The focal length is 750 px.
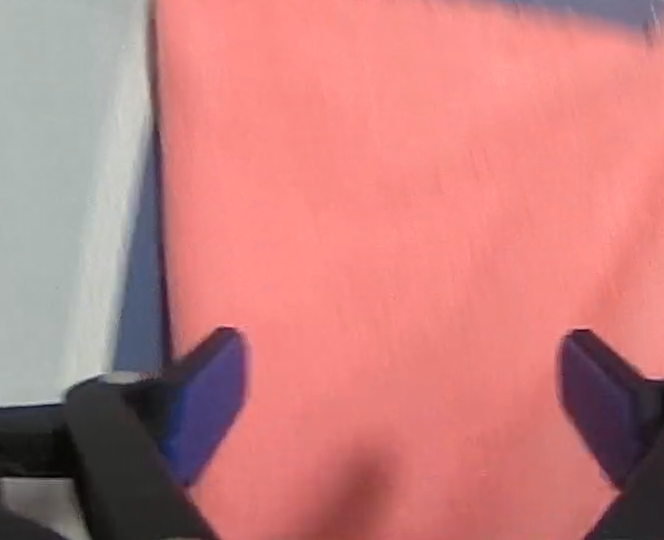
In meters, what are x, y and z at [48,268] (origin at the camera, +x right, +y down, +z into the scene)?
(-0.083, 0.001, 0.209)

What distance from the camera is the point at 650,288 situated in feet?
0.906

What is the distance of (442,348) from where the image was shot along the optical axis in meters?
0.238

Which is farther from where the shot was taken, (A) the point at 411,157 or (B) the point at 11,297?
(A) the point at 411,157

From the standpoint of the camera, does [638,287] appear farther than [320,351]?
Yes

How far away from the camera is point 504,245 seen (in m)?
0.258

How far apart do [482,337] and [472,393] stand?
0.064ft

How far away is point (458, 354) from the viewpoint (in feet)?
0.785

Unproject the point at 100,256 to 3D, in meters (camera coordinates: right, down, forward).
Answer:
(-0.069, -0.003, 0.217)

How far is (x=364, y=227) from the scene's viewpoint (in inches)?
9.47

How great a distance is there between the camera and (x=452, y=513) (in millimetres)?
224

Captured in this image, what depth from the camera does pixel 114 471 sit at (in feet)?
0.265

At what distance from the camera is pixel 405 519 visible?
21.8 centimetres

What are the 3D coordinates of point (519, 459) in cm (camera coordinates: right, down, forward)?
(6.0, 6.3, 23.7)

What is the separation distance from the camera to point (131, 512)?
7.3 centimetres

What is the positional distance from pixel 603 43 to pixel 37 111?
235mm

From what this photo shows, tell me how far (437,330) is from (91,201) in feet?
0.379

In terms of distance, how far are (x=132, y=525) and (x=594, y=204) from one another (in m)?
0.245

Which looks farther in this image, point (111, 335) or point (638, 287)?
point (638, 287)

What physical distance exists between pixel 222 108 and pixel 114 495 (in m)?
0.173

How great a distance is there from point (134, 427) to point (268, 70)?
0.571ft
